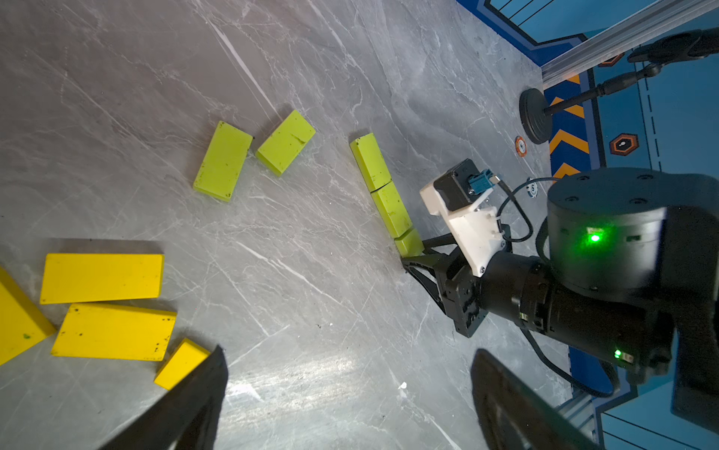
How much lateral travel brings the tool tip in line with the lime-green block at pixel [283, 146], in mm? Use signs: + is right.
-66
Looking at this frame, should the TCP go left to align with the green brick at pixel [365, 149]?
no
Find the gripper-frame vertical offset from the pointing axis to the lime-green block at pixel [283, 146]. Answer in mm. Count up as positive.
38
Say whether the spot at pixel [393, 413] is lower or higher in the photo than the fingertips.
lower
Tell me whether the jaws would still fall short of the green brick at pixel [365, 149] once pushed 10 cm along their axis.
yes
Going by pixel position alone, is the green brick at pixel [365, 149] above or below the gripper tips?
above
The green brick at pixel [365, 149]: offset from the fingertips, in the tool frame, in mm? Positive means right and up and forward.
17, 25, 238
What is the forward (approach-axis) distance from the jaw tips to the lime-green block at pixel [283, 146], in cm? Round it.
19
